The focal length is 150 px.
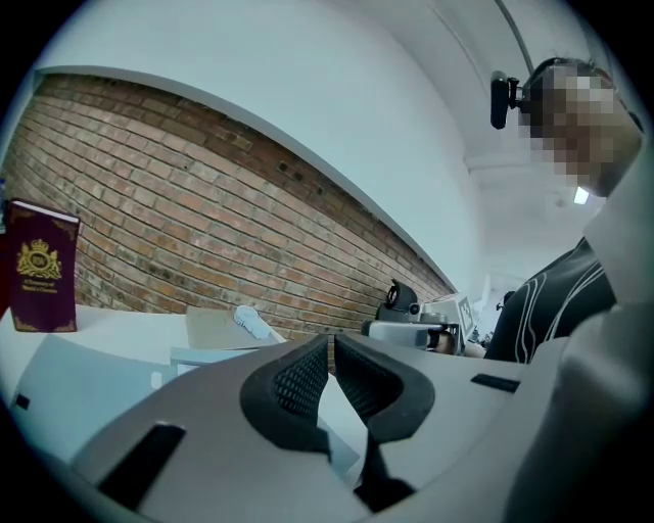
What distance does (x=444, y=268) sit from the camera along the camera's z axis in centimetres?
118.6

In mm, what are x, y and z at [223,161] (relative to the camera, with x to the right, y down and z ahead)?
(-394, -371, 453)

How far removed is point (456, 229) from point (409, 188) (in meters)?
0.86

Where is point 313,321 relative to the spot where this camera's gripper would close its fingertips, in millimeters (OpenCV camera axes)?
(-90, 265, 668)

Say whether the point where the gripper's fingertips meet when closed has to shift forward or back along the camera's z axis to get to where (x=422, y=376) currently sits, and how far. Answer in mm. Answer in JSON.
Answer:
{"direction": "back", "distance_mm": 65}

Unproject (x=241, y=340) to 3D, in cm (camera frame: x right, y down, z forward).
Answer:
(-22.8, 21.0, 34.7)

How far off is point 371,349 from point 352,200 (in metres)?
0.78

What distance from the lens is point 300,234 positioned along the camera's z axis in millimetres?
663

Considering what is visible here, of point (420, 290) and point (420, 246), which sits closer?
point (420, 246)

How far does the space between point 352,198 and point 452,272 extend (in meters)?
1.34

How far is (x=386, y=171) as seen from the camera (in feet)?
2.16

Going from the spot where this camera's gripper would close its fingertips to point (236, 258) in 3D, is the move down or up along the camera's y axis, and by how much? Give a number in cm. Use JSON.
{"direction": "up", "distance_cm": 6.0}

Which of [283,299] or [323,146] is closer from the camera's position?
[323,146]

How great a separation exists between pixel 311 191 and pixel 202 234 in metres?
0.47

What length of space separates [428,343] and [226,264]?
647mm

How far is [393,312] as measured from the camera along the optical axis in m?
0.80

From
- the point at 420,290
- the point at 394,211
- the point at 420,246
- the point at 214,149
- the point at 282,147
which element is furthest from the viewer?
the point at 420,290

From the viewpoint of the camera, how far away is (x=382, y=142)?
615mm

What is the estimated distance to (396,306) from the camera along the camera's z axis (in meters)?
0.78

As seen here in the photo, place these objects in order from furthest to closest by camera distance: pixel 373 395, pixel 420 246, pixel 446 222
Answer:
1. pixel 446 222
2. pixel 420 246
3. pixel 373 395

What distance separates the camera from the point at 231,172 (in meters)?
0.48

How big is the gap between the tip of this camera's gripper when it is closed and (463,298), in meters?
0.21

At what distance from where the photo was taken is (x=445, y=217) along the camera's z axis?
102.9 centimetres

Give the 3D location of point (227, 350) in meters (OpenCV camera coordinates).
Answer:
(-0.226, 0.201, 0.279)

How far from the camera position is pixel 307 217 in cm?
66.2

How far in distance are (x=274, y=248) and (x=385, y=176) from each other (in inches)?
24.10

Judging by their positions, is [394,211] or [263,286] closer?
[263,286]
